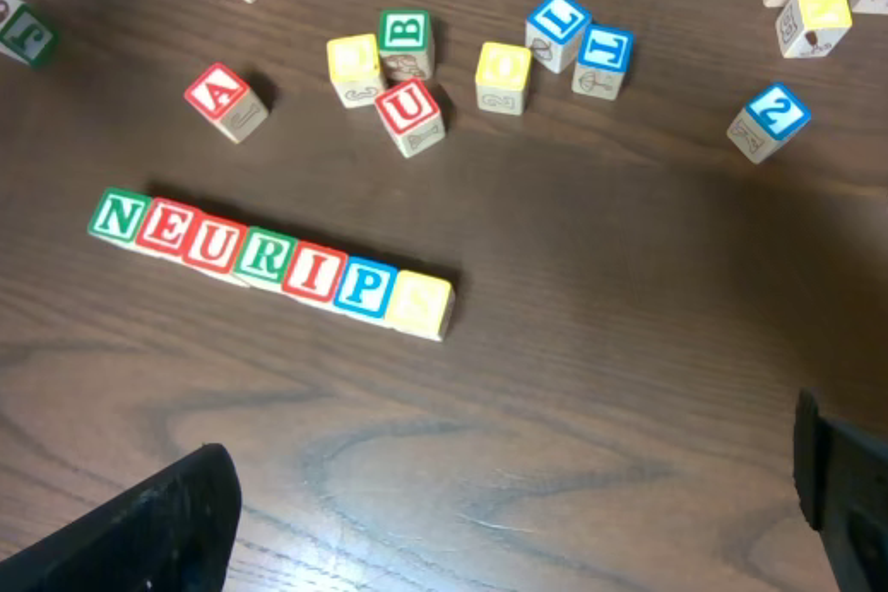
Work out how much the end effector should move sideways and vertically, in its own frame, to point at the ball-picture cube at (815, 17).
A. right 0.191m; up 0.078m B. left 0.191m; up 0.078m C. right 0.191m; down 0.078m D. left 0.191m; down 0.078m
A
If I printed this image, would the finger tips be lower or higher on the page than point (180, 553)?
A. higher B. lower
A
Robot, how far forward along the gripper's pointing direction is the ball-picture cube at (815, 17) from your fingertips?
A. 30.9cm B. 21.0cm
A
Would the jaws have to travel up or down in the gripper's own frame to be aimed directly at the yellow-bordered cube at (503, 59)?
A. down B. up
B
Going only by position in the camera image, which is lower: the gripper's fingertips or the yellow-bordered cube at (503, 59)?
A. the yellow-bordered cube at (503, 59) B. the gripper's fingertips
B
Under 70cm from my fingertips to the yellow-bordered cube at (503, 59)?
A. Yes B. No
A
